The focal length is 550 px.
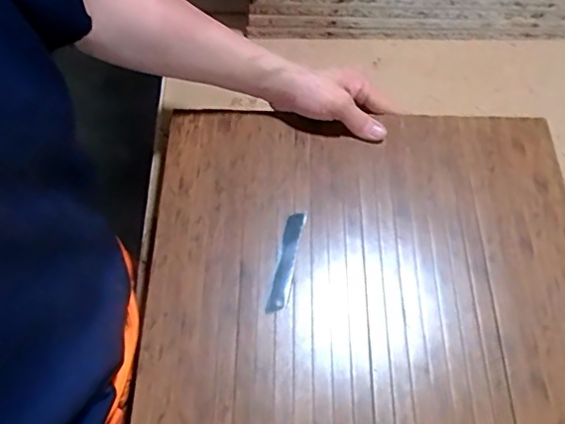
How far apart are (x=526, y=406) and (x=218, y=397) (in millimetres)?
245

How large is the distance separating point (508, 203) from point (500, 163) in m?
0.044

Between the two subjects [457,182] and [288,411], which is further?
[457,182]

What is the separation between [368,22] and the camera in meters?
0.673

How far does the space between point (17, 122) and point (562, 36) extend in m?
0.645

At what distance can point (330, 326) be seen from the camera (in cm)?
46.7

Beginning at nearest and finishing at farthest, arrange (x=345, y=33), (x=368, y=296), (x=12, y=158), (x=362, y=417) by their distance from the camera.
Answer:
(x=12, y=158)
(x=362, y=417)
(x=368, y=296)
(x=345, y=33)

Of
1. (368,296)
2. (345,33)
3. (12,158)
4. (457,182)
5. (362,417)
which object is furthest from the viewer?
(345,33)

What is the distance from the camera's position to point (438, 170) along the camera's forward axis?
54.1 centimetres

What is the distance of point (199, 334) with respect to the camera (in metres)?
0.459

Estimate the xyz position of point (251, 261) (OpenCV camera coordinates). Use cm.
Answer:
(-2.8, 4.3, 48.9)

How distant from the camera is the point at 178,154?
541 millimetres

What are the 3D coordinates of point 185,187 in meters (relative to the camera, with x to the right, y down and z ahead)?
(-0.091, -0.023, 0.520)

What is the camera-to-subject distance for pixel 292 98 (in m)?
0.532

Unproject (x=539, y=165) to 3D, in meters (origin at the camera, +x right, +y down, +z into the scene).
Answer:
(0.258, -0.046, 0.554)

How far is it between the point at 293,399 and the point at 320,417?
0.025 meters

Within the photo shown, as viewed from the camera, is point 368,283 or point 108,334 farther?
point 368,283

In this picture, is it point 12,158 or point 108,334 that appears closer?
point 12,158

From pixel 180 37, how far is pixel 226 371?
0.293 metres

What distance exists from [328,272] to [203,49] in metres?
0.231

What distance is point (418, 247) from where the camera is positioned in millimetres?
499

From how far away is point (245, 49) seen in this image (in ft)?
1.670

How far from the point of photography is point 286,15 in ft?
2.182
